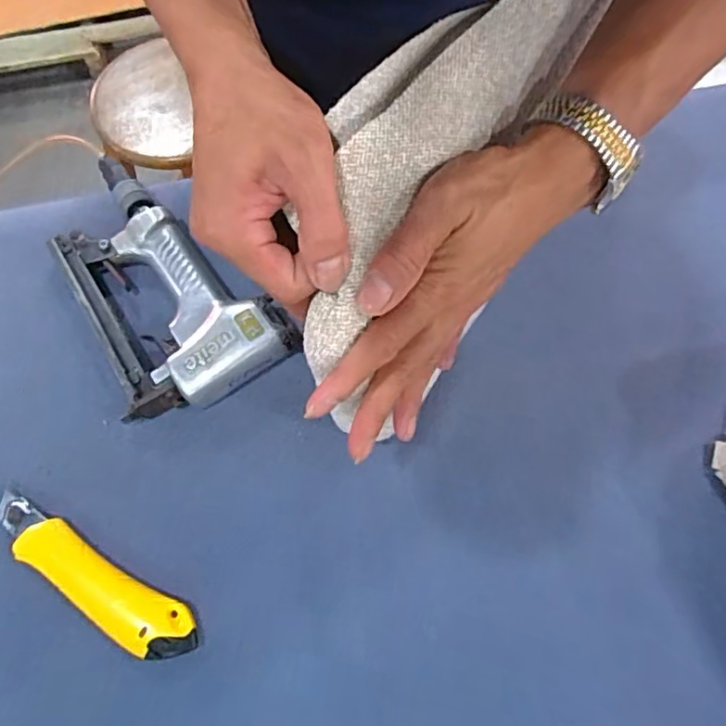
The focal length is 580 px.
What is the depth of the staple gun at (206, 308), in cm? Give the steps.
Edge pixels: (98, 165), (300, 345)
Real span ~ 21.6 cm
Span in pixels = sqrt((300 - 98)**2 + (345 - 165)**2) = 271 px
Distance from the camera = focal length * real span / span in pixels = 580 * 21.6 / 271 = 46.2 cm
